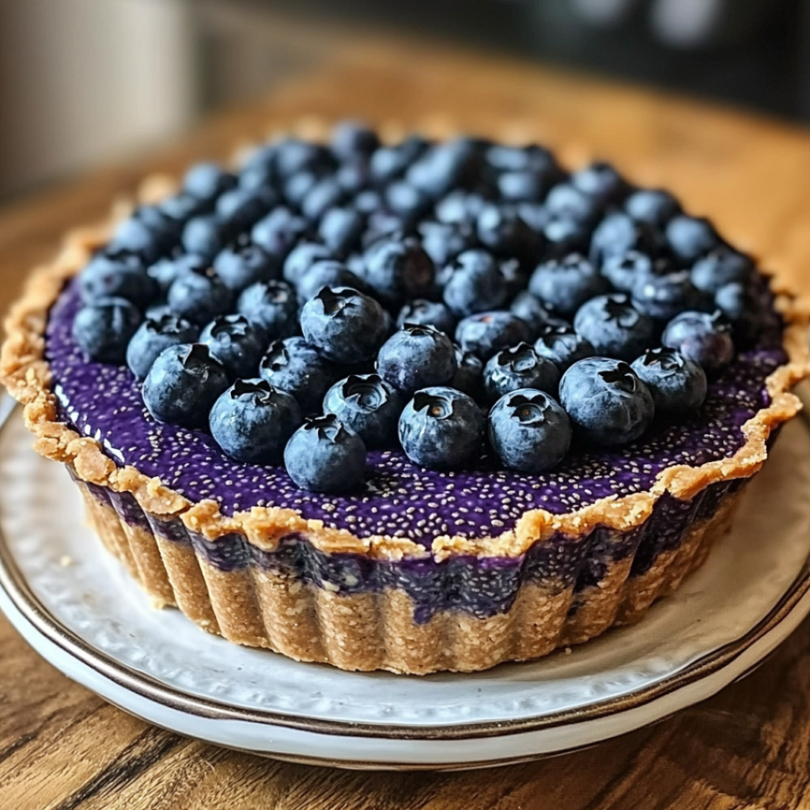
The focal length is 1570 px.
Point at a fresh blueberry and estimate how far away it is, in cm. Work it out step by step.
Pixel: (606, 401)
Opposite edges: (568, 369), (644, 431)
Size in pixels = √((644 − 568)² + (431 − 369)²) = 98 px
Real size ≈ 1.7 cm
Distance = focal length × real size ÷ size in pixels = 1570 × 1.7 ÷ 98 = 27.2 cm
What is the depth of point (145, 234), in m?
0.331
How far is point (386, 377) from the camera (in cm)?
27.7
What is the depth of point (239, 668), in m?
0.274
